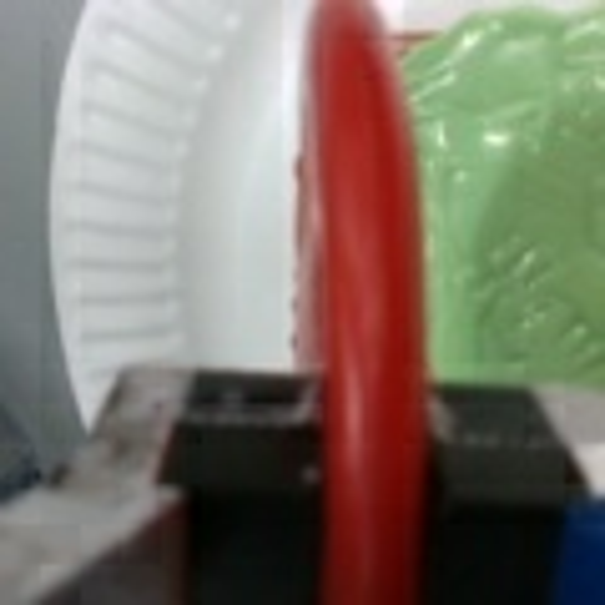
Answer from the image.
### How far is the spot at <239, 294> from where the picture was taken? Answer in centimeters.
Roughly 18 centimeters.

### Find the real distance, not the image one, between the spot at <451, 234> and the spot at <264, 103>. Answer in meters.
Roughly 0.06 meters.

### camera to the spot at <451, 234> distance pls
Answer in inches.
Roughly 5 inches.

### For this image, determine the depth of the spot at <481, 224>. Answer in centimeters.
Roughly 13 centimeters.

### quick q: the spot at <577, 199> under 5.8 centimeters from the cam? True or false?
False.

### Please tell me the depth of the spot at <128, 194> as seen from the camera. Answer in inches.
Roughly 7 inches.

